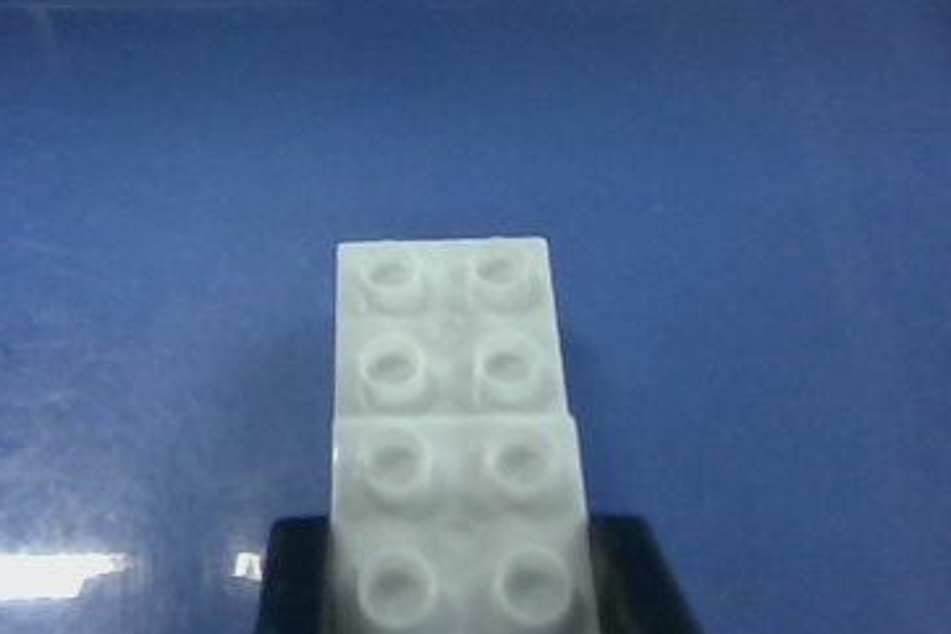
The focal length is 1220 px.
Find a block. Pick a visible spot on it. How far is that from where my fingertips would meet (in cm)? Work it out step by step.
Where the fingertips would meet: at (459, 593), depth ≈ 16.0 cm
Block: at (459, 559), depth ≈ 14.8 cm
Ahead = object depth − fingertip depth = 14.8 − 16.0 = -1.2 cm
Right of the fingertips ≈ -0.1 cm
Down from the fingertips ≈ -0.8 cm
Straight-line distance = √(ahead² + right² + down²) = √((-1.2)² + (-0.1)² + (-0.8)²) = 1.4 cm
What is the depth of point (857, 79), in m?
0.233
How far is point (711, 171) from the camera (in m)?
0.220
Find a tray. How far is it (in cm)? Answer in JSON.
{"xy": [797, 17], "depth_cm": 24.5}
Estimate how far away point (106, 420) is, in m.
0.190
